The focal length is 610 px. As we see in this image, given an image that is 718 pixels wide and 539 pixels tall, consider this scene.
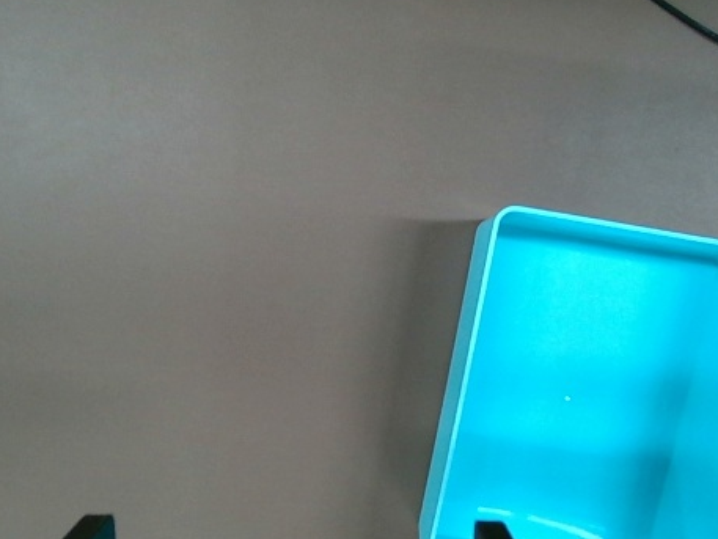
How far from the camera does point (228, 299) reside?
542 millimetres

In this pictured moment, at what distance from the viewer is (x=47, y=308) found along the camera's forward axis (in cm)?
53.9

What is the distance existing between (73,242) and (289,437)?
263 millimetres

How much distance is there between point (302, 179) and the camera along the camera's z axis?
53.5 centimetres

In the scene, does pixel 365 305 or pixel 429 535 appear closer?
pixel 429 535

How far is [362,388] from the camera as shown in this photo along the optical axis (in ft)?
1.81

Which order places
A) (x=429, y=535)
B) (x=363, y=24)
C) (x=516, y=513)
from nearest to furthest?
(x=429, y=535) < (x=363, y=24) < (x=516, y=513)

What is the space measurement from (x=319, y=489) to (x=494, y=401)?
182 mm

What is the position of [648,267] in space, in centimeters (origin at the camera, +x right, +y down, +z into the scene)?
(25.6, -0.1, 54.6)

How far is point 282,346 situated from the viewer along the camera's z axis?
54.7 centimetres

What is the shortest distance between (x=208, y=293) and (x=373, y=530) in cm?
27.2

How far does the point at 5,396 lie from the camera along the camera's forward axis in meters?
0.55

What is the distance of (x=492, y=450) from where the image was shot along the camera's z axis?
1.831 feet

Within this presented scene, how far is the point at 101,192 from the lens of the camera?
532 millimetres

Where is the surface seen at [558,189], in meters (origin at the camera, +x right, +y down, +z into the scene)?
(0.174, -0.069, 0.540)

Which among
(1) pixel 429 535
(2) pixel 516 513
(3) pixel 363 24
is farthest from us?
(2) pixel 516 513

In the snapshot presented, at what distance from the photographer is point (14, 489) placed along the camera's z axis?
0.55 m

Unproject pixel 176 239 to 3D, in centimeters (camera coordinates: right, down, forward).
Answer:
(-16.2, -2.6, 53.7)

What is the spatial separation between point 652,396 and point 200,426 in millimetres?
417

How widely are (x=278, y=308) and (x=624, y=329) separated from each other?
0.31 metres

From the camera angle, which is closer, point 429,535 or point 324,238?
point 429,535

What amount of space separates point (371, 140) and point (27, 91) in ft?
0.98
